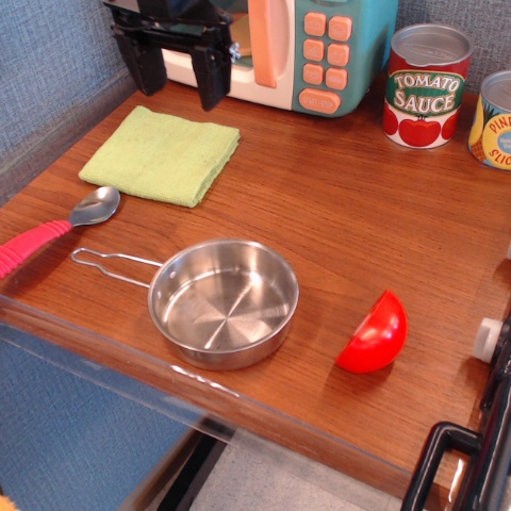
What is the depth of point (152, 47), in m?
0.454
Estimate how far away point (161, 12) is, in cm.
41.9
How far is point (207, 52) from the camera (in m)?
0.420
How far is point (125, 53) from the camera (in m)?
0.458
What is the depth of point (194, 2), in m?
0.433
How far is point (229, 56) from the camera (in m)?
0.425
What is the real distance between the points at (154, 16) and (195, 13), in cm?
2.7
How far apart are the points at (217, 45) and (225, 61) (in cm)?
1.1
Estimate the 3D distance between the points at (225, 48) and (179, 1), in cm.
4.2
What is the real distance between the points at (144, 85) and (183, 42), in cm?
5.5
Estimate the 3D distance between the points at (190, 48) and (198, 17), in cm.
2.6
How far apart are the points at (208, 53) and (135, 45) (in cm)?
6.4
